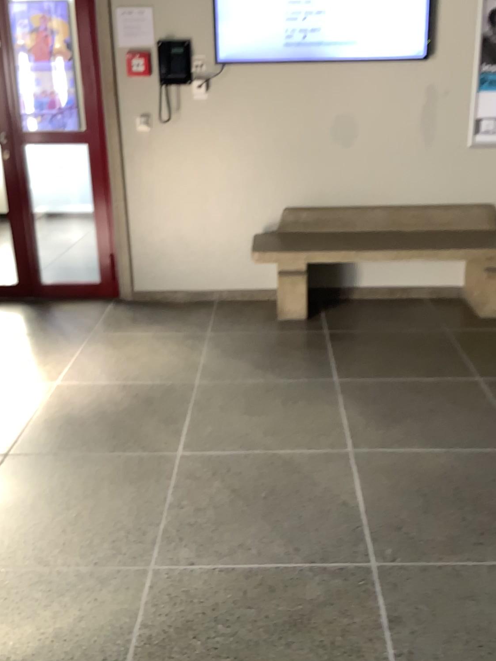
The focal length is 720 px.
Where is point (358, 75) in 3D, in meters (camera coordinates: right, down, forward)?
(0.66, -1.53, 4.24)

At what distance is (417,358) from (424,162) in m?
1.40

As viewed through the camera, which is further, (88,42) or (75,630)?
(88,42)

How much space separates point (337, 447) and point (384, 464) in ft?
0.70

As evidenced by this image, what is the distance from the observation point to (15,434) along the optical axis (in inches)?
120

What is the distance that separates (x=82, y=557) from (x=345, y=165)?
298 cm

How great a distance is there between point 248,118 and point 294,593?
3.06 m

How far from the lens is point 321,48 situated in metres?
4.15

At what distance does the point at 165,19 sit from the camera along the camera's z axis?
418cm

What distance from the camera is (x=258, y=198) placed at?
178 inches

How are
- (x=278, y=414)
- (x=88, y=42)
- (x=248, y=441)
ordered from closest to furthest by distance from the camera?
(x=248, y=441), (x=278, y=414), (x=88, y=42)

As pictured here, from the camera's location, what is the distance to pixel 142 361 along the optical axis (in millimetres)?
3745

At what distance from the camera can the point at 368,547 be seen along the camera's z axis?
7.52 ft

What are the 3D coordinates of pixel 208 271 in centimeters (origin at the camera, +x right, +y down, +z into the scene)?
(-26, -39, 472)

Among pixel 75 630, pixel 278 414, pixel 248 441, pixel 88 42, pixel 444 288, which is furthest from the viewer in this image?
pixel 444 288

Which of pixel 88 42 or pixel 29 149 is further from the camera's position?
pixel 29 149

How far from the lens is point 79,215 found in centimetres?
484

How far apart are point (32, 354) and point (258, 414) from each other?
142cm

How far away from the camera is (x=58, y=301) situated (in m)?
4.70

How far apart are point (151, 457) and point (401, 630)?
48.5 inches

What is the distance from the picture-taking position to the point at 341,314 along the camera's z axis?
438cm

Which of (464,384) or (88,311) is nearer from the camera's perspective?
(464,384)

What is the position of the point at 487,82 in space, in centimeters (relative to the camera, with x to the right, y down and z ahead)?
(144, -149, 421)
